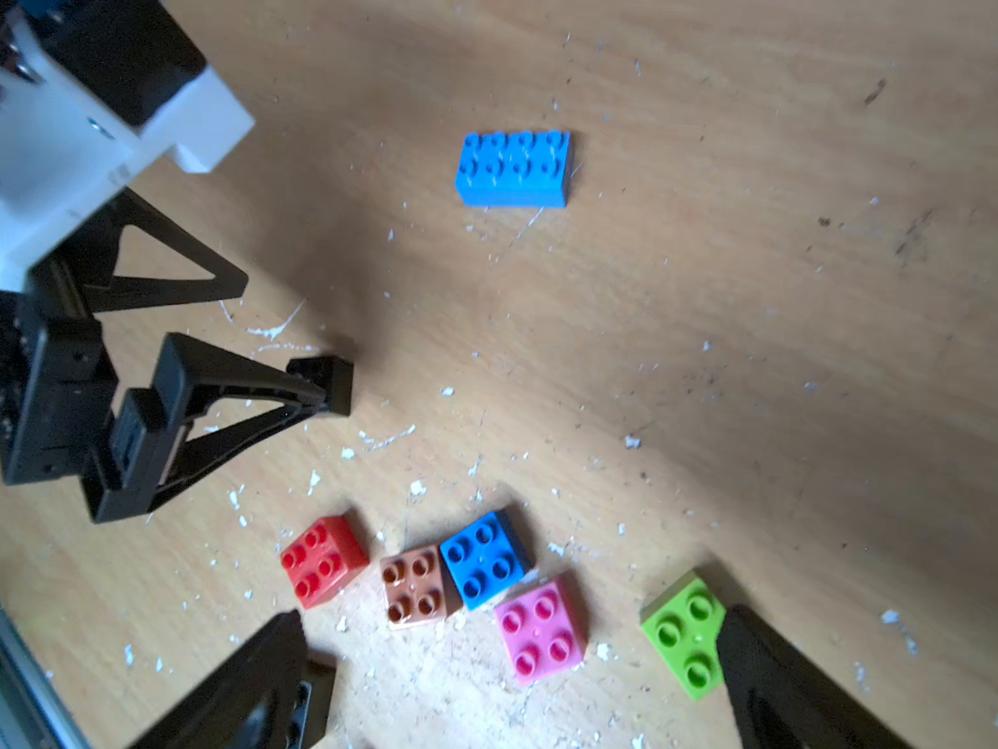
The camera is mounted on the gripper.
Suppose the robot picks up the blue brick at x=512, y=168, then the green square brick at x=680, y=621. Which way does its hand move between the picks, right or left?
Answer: right
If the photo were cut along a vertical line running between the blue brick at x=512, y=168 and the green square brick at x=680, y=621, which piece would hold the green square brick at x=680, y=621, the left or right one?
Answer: right
